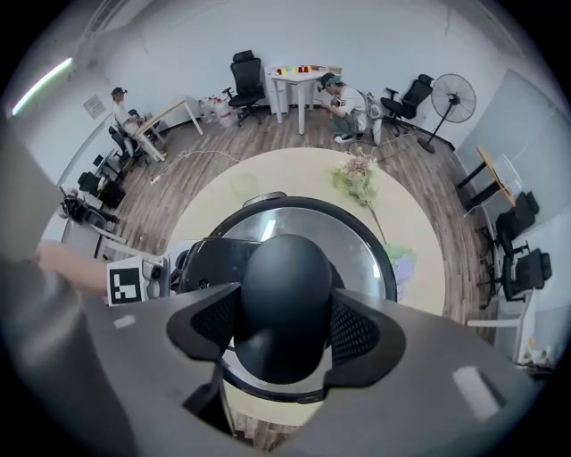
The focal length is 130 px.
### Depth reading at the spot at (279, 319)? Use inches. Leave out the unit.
2.5

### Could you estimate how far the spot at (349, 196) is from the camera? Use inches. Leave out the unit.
17.0

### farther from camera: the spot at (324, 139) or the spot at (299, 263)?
spot at (324, 139)

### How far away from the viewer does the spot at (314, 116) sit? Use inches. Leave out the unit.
79.7

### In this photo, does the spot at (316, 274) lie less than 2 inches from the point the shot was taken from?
nope

